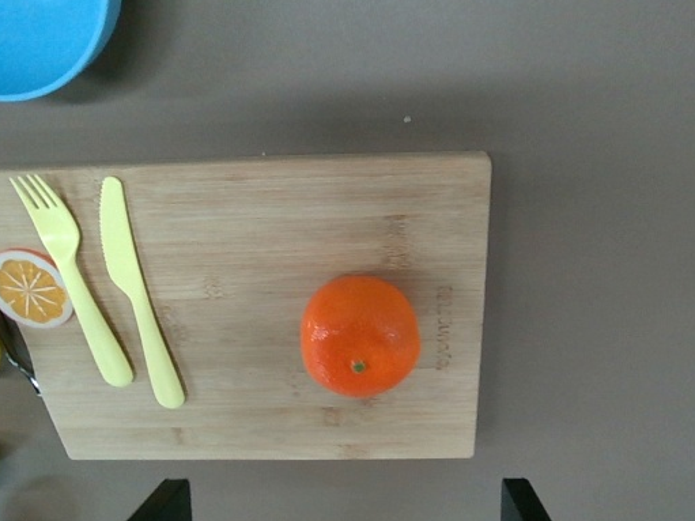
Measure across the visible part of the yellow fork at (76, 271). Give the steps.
Physical span ≈ 15.4 cm
Endpoints: (30, 174), (129, 383)
Apparent span = √((129 − 30)² + (383 − 174)²) = 231 px
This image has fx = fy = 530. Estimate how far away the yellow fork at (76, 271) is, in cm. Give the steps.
Distance = focal length × physical span ÷ apparent span = 530 × 15.4 ÷ 231 = 35.3 cm
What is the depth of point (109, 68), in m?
0.300
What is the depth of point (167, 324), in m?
0.363
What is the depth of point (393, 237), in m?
0.330
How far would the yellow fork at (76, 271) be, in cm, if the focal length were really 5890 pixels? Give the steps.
Distance = focal length × physical span ÷ apparent span = 5890 × 15.4 ÷ 231 = 392.7 cm
